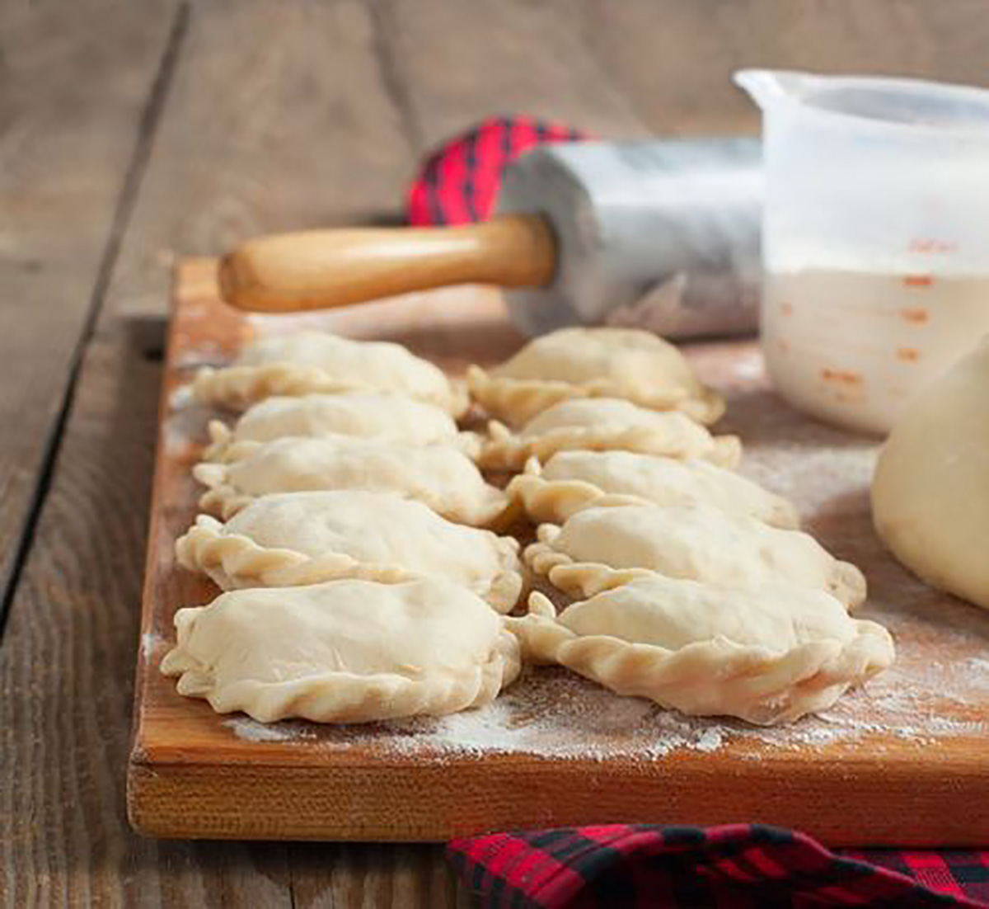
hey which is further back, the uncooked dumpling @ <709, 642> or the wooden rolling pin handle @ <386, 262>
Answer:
The wooden rolling pin handle.
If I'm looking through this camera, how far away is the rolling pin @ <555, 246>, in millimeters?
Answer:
Roughly 1052 mm.
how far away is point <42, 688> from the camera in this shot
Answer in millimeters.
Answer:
Roughly 784 mm.
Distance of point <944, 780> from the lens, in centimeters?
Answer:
Roughly 72.3 cm.
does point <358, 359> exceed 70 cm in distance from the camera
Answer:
Yes.
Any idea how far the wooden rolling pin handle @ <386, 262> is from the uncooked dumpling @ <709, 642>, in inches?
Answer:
Roughly 13.0 in.
